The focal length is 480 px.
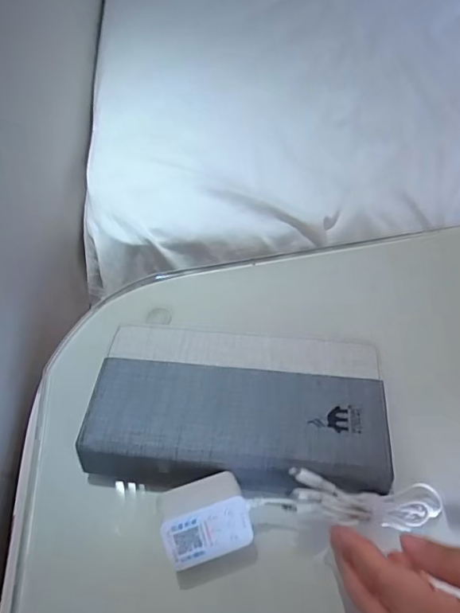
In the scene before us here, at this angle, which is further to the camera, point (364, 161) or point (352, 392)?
point (364, 161)

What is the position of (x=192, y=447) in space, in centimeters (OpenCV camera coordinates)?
(-2.7, 10.3, 34.8)

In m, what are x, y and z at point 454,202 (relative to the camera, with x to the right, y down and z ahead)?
(0.295, -0.137, 0.630)

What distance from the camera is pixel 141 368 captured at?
38.9cm

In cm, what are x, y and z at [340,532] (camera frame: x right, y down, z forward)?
(6.9, 14.1, 29.8)

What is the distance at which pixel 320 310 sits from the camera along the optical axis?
494 mm

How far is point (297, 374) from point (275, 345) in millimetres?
32

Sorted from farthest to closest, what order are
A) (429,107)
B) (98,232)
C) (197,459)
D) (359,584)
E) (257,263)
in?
(429,107) > (98,232) > (257,263) > (197,459) > (359,584)

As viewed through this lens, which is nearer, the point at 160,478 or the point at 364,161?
the point at 160,478

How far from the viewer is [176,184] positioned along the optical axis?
61.4 centimetres

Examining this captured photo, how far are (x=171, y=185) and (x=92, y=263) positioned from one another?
14.8 centimetres

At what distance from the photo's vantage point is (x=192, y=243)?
0.60 metres

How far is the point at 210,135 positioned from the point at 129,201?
0.17 metres

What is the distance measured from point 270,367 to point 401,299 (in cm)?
18.6

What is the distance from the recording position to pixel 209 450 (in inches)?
13.64

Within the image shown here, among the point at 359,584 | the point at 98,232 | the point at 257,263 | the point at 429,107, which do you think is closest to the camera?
the point at 359,584

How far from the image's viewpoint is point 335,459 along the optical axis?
34.2cm

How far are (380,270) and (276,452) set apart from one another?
9.81 inches

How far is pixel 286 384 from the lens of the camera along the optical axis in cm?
37.9

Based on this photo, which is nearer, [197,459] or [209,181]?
[197,459]

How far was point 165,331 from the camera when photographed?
0.41 meters

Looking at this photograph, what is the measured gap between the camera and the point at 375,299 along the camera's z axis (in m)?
0.49

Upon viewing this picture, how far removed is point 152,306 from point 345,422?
222 millimetres
